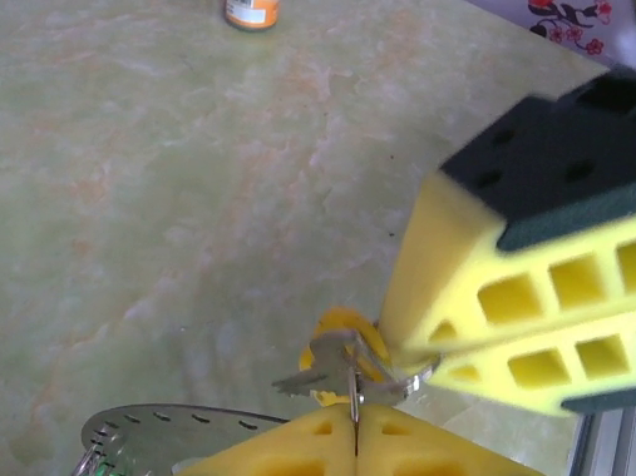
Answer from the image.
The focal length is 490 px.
- Looking at this photo, what's the depth of the surface at column 455, row 83? In cm, please.
- ~50.1 cm.
- Tell me if the yellow key at column 340, row 318 is nearer to the camera than 5 cm.
- Nope.
- What's the distance from my viewpoint to the surface at column 356, row 406? In cm, please.
- ~8.7 cm.
- Find the distance between the surface at column 301, row 422 and the camera. In cm, please.
- ~8.2 cm.
- What is the distance between the camera and the surface at column 566, row 80? In cm, please.
- ~54.5 cm.
- Depth estimate for the surface at column 423, row 44, please. In cm, please.
- ~54.0 cm.
- Which object has the greater depth, the surface at column 330, row 258 or the surface at column 478, row 99?
- The surface at column 478, row 99.
